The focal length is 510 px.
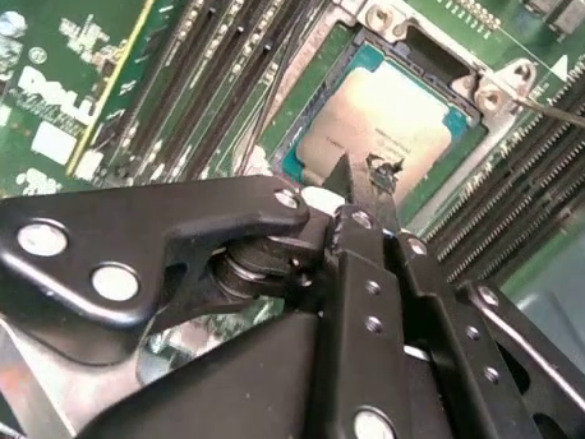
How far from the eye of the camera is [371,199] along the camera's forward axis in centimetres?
14.2

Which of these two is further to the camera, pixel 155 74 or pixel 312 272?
pixel 155 74

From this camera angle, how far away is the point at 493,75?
0.529 ft

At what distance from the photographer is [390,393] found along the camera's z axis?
68 mm

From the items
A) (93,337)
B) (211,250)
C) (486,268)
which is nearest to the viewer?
(93,337)

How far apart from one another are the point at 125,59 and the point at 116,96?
0.02 meters

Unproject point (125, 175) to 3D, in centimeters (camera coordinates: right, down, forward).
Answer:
(-5.8, -1.5, 18.0)

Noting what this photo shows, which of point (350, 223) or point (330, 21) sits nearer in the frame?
point (350, 223)

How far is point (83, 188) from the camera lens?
0.20 meters

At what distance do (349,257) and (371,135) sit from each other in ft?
0.27

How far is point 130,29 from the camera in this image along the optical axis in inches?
6.64

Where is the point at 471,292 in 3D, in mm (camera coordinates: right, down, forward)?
(42, 17, 116)

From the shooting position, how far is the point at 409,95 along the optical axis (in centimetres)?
16.4

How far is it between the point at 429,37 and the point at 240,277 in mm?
100

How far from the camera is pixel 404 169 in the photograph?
0.18m

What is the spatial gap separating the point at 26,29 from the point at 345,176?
11.7cm

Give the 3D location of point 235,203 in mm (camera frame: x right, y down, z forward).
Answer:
(-11, -3, 101)

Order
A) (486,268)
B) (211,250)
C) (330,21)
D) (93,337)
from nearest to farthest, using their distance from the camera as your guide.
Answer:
(93,337), (211,250), (330,21), (486,268)

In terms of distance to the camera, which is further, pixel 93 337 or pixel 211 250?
pixel 211 250

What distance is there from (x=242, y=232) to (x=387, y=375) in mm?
42

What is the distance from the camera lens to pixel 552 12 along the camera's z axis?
0.15 meters

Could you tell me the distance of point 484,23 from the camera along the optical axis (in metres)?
0.16

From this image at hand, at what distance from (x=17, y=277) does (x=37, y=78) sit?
0.454 ft
